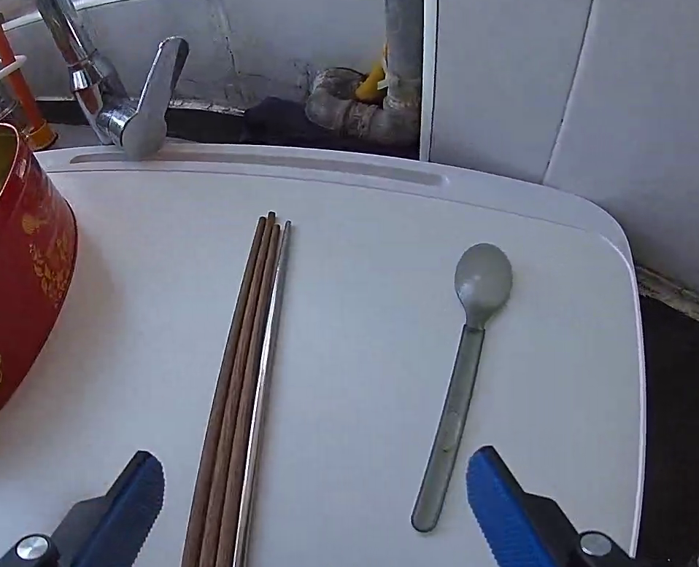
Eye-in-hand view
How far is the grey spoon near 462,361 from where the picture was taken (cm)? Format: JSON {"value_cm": 21.2}
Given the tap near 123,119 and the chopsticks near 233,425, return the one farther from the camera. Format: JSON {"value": "tap"}
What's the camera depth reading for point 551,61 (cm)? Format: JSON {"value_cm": 22.0}
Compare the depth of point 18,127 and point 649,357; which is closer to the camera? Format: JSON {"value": "point 649,357"}
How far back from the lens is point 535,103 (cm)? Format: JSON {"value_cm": 24.9}
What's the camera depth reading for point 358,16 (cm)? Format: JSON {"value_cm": 31.0}
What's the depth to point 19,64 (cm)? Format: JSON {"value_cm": 36.0}
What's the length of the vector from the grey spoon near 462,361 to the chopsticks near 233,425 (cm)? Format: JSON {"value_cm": 11.5}
